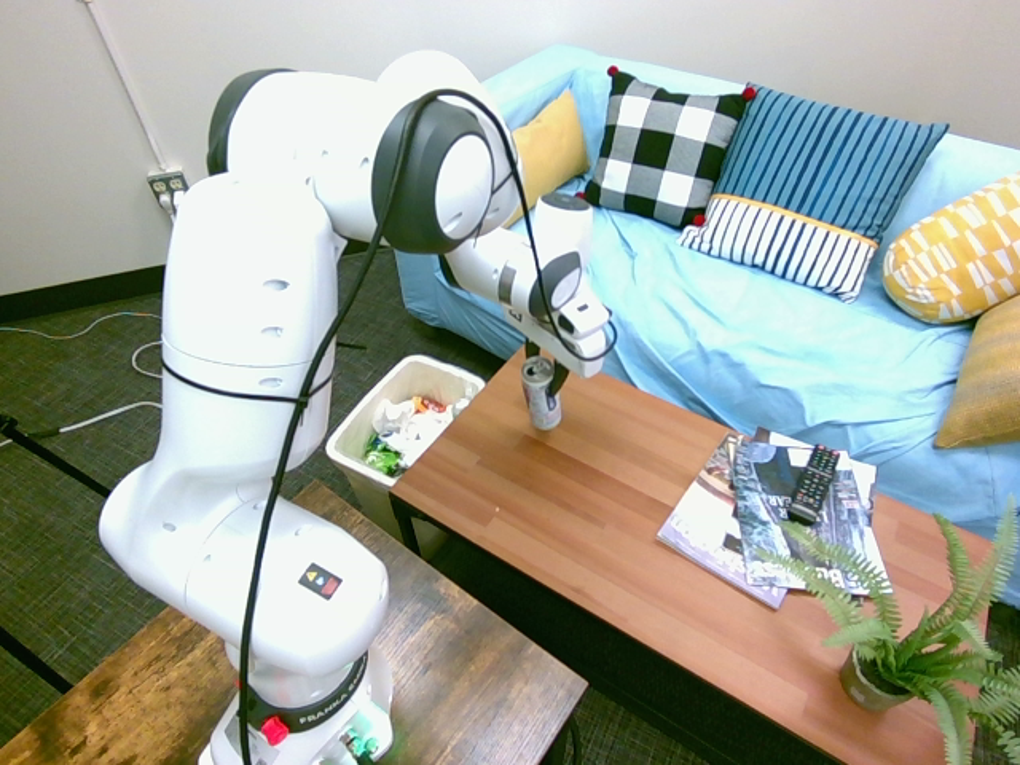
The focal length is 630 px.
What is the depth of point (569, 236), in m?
0.826
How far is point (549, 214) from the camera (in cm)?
82.1
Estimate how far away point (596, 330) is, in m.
0.928
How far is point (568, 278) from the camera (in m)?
0.818
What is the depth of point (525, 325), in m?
1.021
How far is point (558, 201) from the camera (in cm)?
82.7
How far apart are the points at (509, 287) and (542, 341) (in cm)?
20.8
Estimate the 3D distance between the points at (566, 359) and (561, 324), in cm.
7.3
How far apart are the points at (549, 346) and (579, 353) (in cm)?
7.4
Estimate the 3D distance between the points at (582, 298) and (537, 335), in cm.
11.2
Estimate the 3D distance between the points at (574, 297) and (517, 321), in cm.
14.5
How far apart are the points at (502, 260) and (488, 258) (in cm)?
2.0
